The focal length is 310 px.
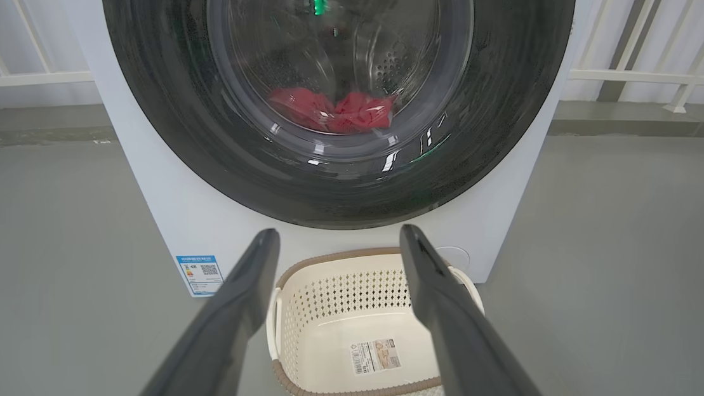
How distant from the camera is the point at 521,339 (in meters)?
0.545

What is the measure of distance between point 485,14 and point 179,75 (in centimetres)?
33.9

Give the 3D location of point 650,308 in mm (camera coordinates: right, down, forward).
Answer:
(579, 216, 594)

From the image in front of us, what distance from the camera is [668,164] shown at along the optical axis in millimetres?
1067

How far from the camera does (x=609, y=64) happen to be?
1213 mm

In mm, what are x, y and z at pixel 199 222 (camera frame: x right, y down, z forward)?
(-233, 38, 472)

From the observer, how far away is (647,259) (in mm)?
699

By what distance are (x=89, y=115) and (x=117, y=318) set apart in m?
0.911

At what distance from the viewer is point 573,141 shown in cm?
119.4

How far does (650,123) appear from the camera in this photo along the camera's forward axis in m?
1.214

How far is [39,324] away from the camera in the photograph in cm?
53.7

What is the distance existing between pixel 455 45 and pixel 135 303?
27.20 inches

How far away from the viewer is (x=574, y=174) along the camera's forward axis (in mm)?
997

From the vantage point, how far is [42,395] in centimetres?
44.5

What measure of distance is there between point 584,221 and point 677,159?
2.230 feet

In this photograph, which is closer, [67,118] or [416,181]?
[416,181]

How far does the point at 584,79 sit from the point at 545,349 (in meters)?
1.214

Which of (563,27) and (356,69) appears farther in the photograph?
(356,69)

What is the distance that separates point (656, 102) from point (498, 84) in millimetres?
1546

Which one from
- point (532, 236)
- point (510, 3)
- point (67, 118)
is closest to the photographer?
point (510, 3)

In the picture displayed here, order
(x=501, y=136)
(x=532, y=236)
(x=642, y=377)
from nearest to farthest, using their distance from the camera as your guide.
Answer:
1. (x=501, y=136)
2. (x=642, y=377)
3. (x=532, y=236)

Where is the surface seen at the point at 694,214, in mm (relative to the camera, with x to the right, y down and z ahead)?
(954, 47, 831)

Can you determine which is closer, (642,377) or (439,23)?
(439,23)
